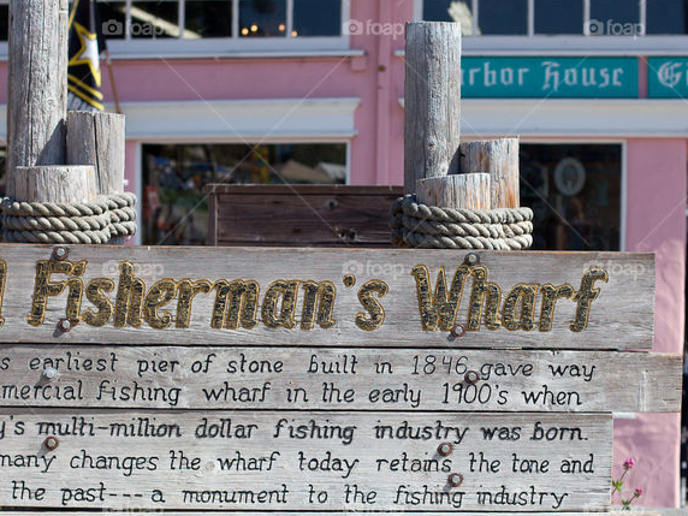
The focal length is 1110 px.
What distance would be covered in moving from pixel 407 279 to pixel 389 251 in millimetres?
105

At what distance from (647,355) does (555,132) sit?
5.42 m

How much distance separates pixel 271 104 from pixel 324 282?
221 inches

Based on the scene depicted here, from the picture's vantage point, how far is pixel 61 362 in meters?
3.47

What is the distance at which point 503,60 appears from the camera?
28.7 feet

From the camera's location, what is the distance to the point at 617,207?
891 cm

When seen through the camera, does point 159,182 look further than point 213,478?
Yes

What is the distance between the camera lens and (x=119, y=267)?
3.47m

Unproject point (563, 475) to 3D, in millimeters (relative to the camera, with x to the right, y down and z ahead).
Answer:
(709, 703, 3549)

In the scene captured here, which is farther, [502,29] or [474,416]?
[502,29]

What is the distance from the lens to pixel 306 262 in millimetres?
3526

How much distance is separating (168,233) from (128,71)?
137cm

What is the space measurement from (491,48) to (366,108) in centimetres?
110

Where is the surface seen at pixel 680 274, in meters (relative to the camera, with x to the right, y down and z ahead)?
(2.67, 0.13, 8.76)

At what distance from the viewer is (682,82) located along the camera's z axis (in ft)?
28.5

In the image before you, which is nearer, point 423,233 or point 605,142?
point 423,233

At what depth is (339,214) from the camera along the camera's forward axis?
16.3 ft

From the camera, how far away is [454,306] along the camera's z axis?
3518 mm

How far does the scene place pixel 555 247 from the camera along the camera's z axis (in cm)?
899

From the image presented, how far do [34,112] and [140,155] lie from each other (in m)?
5.48

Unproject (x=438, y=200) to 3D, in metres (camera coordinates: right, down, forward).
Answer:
(0.31, -0.19, 3.63)
